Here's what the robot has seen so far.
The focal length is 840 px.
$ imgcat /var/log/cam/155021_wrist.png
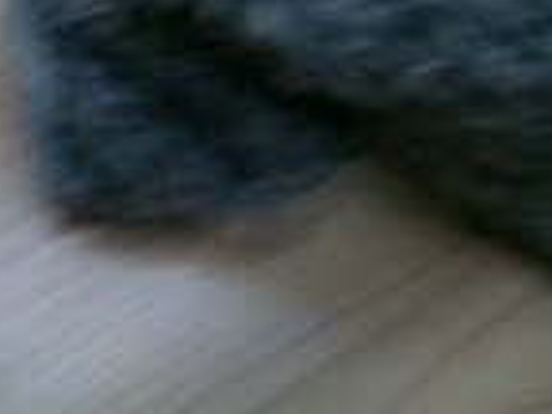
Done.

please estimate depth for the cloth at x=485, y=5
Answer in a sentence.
From where the picture was taken, the cloth at x=485, y=5 is about 13.0 cm away.

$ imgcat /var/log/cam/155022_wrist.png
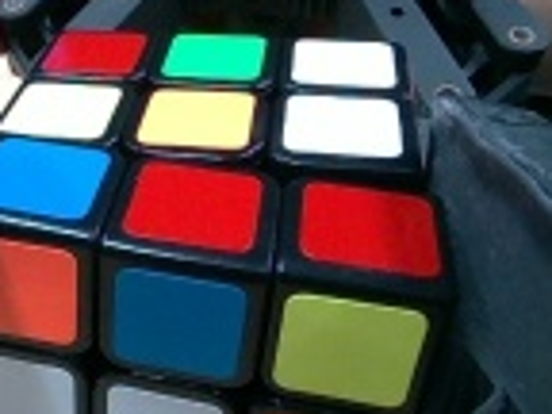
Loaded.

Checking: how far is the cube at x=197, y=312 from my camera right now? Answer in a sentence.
Relative to the camera, the cube at x=197, y=312 sits at a depth of 10.9 cm.

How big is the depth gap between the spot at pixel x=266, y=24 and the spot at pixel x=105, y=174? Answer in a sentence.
Along the optical axis, the spot at pixel x=266, y=24 is offset behind the spot at pixel x=105, y=174 by 8.3 cm.

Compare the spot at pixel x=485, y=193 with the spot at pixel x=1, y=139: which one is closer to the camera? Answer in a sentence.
When the spot at pixel x=485, y=193 and the spot at pixel x=1, y=139 are compared by distance to the camera, the closer is the spot at pixel x=485, y=193.

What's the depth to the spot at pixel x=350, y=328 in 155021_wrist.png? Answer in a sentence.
Relative to the camera, the spot at pixel x=350, y=328 in 155021_wrist.png sits at a depth of 13.5 cm.

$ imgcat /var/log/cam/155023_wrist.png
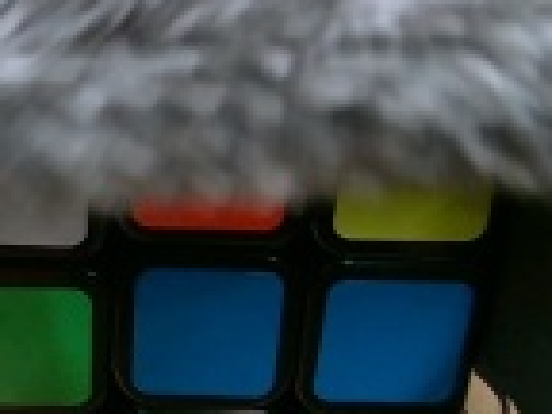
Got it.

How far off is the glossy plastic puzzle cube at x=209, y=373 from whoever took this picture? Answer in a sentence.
The glossy plastic puzzle cube at x=209, y=373 appears at a camera distance of 9.6 cm.

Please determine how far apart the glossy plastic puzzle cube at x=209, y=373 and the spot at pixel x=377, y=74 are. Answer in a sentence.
A straight line from the glossy plastic puzzle cube at x=209, y=373 to the spot at pixel x=377, y=74 would be 4.0 cm long.

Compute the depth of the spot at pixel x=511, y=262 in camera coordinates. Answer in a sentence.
The distance between the lens and the spot at pixel x=511, y=262 is 9.4 cm.

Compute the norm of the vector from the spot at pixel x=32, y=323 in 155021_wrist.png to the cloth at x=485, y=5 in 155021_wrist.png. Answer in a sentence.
The segment joining the spot at pixel x=32, y=323 in 155021_wrist.png and the cloth at x=485, y=5 in 155021_wrist.png has a length of 8.4 cm.

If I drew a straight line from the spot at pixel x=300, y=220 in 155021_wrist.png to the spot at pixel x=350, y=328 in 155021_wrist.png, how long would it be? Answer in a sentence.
distance from the spot at pixel x=300, y=220 in 155021_wrist.png to the spot at pixel x=350, y=328 in 155021_wrist.png is roughly 1.9 cm

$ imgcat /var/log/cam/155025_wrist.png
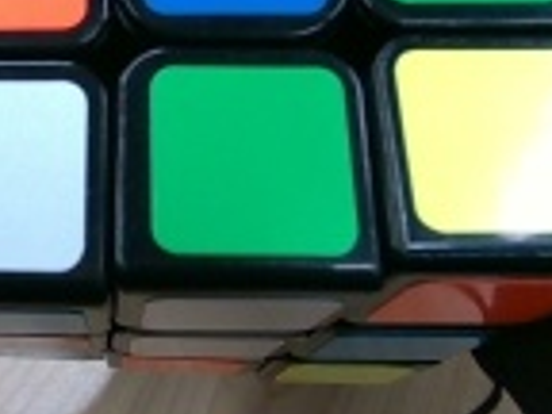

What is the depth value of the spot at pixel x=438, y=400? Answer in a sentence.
The estimated depth of the spot at pixel x=438, y=400 from the camera is 20.6 cm.

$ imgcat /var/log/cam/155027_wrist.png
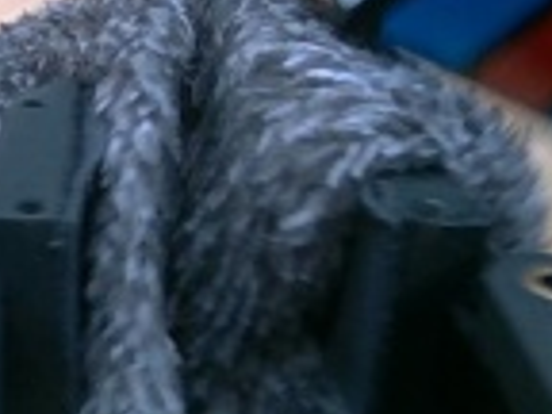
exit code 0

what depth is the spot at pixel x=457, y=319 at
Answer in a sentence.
The spot at pixel x=457, y=319 is at a depth of 8.2 cm.

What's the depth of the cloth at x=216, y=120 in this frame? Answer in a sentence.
The distance from the camera to the cloth at x=216, y=120 is 9.3 cm.

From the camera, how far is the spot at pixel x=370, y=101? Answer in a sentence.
The spot at pixel x=370, y=101 sits 8.8 cm from the camera.

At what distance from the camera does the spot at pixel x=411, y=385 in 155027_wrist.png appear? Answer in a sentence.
From the lens, the spot at pixel x=411, y=385 in 155027_wrist.png is about 8.7 cm away.

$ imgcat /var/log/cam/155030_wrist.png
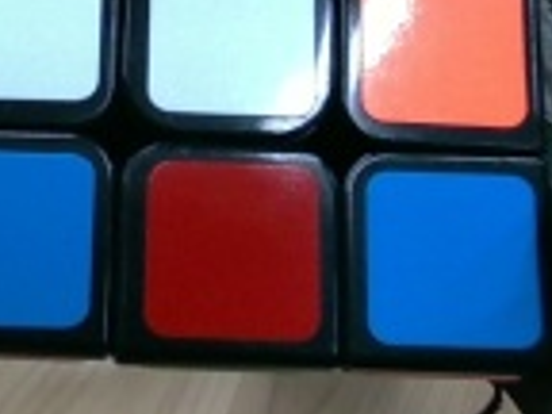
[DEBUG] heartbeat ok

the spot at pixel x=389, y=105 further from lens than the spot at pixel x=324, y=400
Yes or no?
No

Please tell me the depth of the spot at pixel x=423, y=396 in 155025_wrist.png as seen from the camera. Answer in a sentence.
Along the camera's viewing axis, the spot at pixel x=423, y=396 in 155025_wrist.png is 20.7 cm out.

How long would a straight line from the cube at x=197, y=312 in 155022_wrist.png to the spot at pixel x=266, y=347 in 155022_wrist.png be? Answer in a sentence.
Measured point to point, the cube at x=197, y=312 in 155022_wrist.png and the spot at pixel x=266, y=347 in 155022_wrist.png are 1.0 cm apart.

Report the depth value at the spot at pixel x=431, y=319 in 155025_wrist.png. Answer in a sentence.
The camera is separated from the spot at pixel x=431, y=319 in 155025_wrist.png by 8.6 cm.

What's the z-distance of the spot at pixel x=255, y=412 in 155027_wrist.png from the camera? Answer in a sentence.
The spot at pixel x=255, y=412 in 155027_wrist.png has a depth from the camera of 9.3 cm.

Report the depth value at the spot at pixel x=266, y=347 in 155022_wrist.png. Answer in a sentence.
The depth of the spot at pixel x=266, y=347 in 155022_wrist.png is 11.2 cm.

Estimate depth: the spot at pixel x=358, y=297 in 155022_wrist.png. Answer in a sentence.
Seen from the camera, the spot at pixel x=358, y=297 in 155022_wrist.png lies at a depth of 10.7 cm.

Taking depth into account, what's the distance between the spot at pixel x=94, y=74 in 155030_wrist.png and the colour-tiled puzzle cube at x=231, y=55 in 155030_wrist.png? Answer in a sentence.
The segment joining the spot at pixel x=94, y=74 in 155030_wrist.png and the colour-tiled puzzle cube at x=231, y=55 in 155030_wrist.png has a length of 1.4 cm.

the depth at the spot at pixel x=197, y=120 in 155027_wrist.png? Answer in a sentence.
The camera sees the spot at pixel x=197, y=120 in 155027_wrist.png at a depth of 9.6 cm.

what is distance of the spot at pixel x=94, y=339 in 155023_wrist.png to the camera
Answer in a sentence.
The camera is separated from the spot at pixel x=94, y=339 in 155023_wrist.png by 9.2 cm.

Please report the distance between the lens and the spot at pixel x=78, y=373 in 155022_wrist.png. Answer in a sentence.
The z-distance from the camera to the spot at pixel x=78, y=373 in 155022_wrist.png is 11.6 cm.

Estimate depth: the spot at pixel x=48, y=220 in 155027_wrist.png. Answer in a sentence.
From the lens, the spot at pixel x=48, y=220 in 155027_wrist.png is about 7.4 cm away.

